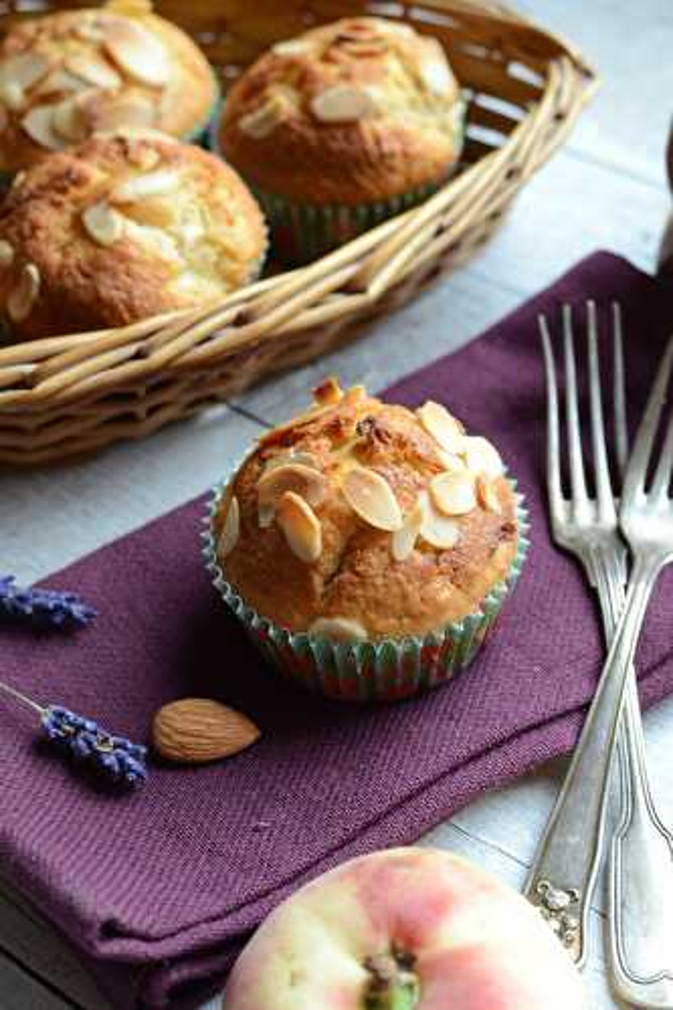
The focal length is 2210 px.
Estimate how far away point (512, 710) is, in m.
0.49
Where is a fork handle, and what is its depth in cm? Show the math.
Pixel: (589, 772)
Edges: (560, 938), (637, 562)
Apparent size = √((637 − 560)² + (938 − 562)²) = 384 px
True size ≈ 8.1 cm
Depth = focal length × true size ÷ apparent size = 2210 × 8.1 ÷ 384 = 46.6 cm
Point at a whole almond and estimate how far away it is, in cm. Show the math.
Pixel: (201, 732)
Edges: (152, 732), (259, 734)
Apparent size = √((259 − 152)² + (734 − 732)²) = 107 px
True size ≈ 2.4 cm
Depth = focal length × true size ÷ apparent size = 2210 × 2.4 ÷ 107 = 49.6 cm
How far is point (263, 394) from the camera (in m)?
0.61
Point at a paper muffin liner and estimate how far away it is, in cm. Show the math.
Pixel: (366, 655)
Edges: (245, 631), (484, 639)
Apparent size = √((484 − 245)² + (639 − 631)²) = 239 px
True size ≈ 5.3 cm
Depth = focal length × true size ÷ apparent size = 2210 × 5.3 ÷ 239 = 49.0 cm
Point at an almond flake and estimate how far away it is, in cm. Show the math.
Pixel: (300, 528)
Edges: (285, 493), (314, 560)
Apparent size = √((314 − 285)² + (560 − 493)²) = 73 px
True size ≈ 1.6 cm
Depth = focal length × true size ÷ apparent size = 2210 × 1.6 ÷ 73 = 48.4 cm
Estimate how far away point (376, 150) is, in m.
0.63
